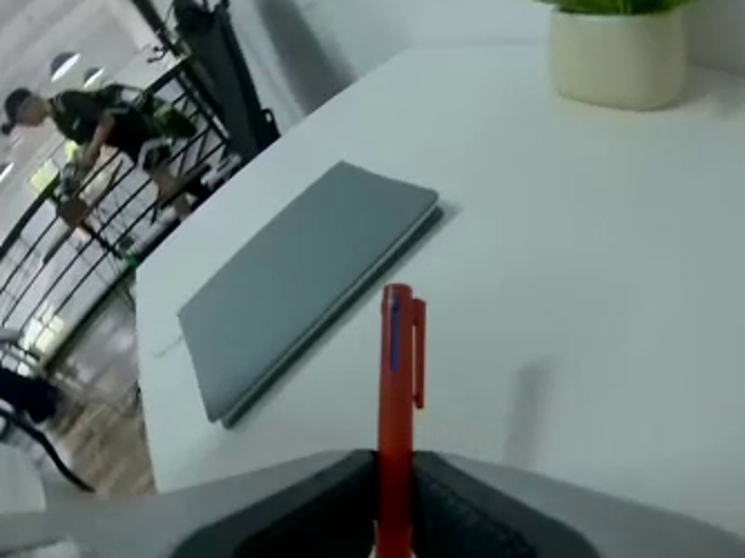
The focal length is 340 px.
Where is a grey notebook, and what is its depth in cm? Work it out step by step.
Position in the image: (329, 246)
Edges: (197, 375), (396, 179)
Span in pixels = sqrt((396 - 197)^2 + (375 - 179)^2) = 279 px
Physical span: about 21.7 cm
Depth = focal length * physical span / span in pixels = 340 * 21.7 / 279 = 26.4 cm
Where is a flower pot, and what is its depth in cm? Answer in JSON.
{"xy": [605, 61], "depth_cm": 22.9}
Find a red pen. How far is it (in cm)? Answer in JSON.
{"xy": [398, 434], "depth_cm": 10.5}
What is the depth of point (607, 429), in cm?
12.5
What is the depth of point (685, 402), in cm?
11.6
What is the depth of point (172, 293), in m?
0.336
